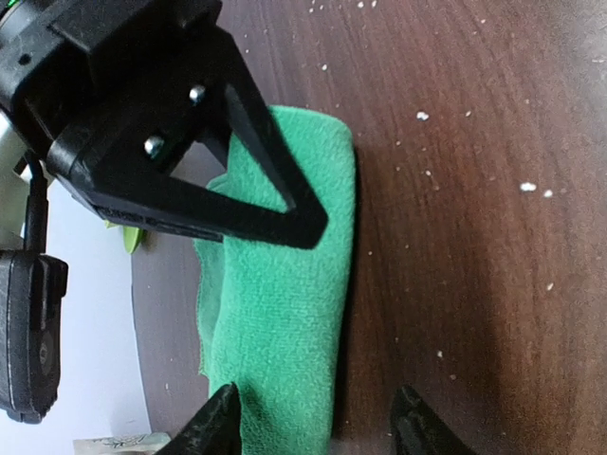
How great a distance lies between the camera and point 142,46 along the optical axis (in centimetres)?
6.7

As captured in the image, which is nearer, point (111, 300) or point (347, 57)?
point (347, 57)

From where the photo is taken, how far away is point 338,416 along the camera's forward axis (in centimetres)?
13.9

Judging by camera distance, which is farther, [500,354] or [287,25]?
[287,25]

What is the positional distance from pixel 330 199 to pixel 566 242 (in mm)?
85

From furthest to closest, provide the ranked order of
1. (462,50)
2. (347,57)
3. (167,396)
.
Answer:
(167,396), (347,57), (462,50)

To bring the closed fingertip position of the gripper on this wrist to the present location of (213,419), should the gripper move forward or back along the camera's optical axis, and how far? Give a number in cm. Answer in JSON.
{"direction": "back", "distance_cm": 2.2}

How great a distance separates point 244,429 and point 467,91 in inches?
5.91

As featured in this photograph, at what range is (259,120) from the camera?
9.7 cm

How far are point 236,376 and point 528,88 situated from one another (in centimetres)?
14.5

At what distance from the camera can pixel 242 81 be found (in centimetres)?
9.1

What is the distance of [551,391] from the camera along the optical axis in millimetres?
73

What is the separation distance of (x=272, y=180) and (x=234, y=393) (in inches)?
2.83

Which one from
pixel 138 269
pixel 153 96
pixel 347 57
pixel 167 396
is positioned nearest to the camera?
pixel 153 96

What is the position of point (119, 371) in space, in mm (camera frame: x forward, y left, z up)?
(447, 330, -230)

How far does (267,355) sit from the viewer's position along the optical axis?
0.361ft

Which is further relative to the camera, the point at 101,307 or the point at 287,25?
the point at 101,307

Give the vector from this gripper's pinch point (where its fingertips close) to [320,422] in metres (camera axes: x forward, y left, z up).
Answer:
(0.021, -0.002, -0.022)

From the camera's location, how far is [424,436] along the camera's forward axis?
0.063 meters

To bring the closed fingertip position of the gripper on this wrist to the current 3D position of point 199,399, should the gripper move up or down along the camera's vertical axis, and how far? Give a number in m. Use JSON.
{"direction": "down", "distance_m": 0.101}

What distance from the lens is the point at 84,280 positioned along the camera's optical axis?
447mm

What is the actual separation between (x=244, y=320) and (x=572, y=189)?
0.387 ft

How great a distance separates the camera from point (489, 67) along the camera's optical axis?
0.303ft

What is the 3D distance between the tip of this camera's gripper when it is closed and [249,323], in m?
0.036

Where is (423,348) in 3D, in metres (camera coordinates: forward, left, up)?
(0.110, -0.042, -0.042)

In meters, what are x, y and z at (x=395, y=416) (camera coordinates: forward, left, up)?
(0.087, -0.027, -0.056)

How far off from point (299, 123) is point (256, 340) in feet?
0.273
